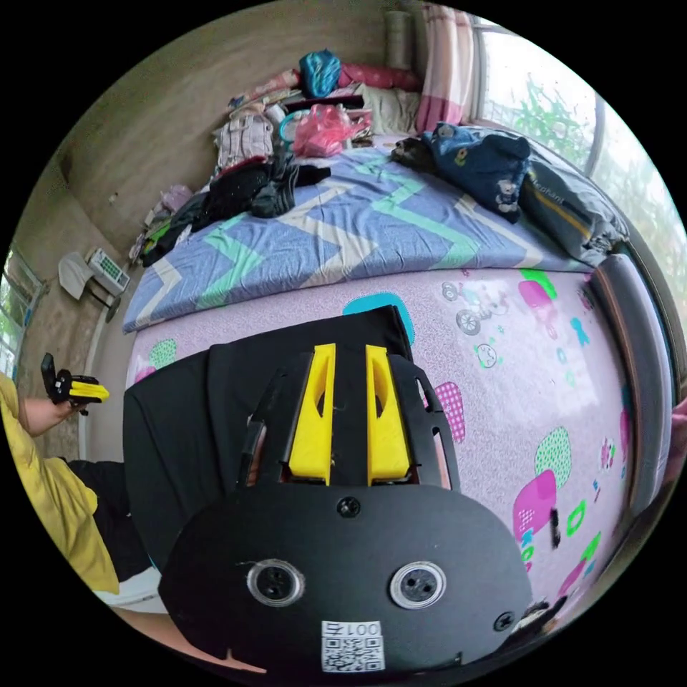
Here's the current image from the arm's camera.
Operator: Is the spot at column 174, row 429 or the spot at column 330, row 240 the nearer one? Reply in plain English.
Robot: From the camera's viewpoint, the closer of the spot at column 174, row 429 and the spot at column 330, row 240 is the spot at column 174, row 429.
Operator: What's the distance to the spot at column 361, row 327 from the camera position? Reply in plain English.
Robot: Measured from the camera, the spot at column 361, row 327 is 36.9 centimetres away.
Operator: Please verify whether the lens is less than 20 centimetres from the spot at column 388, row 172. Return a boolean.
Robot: false
